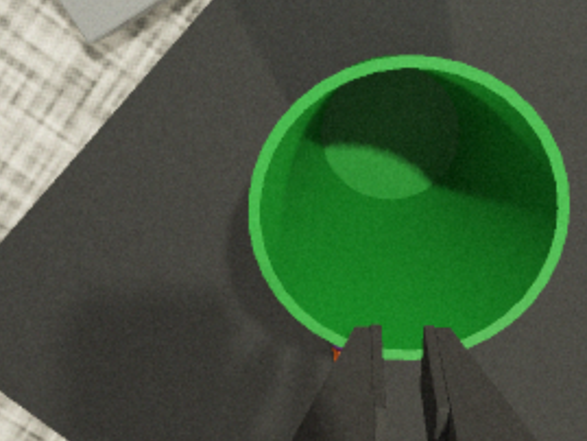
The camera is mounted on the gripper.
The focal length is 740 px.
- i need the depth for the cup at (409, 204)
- About 28.0 cm.
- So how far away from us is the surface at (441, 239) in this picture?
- About 24.9 cm.
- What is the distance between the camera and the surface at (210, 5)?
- About 27.0 cm.
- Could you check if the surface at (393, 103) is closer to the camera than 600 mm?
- Yes.
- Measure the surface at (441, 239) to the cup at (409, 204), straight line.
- About 3.4 cm.
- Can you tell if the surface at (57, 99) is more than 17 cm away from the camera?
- Yes.
